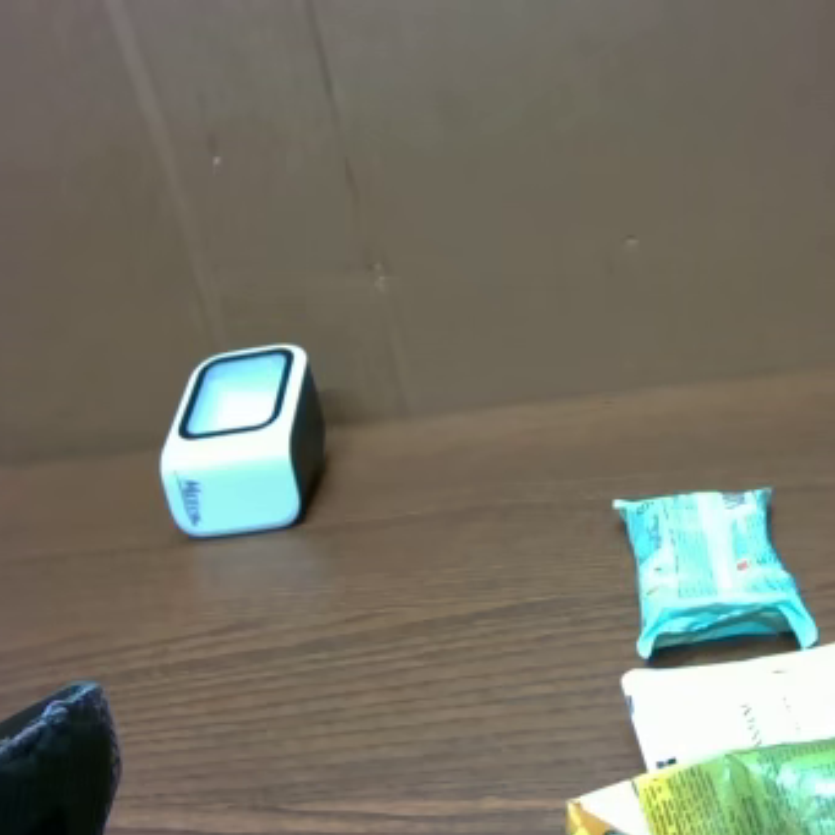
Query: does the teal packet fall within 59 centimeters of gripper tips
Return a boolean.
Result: True
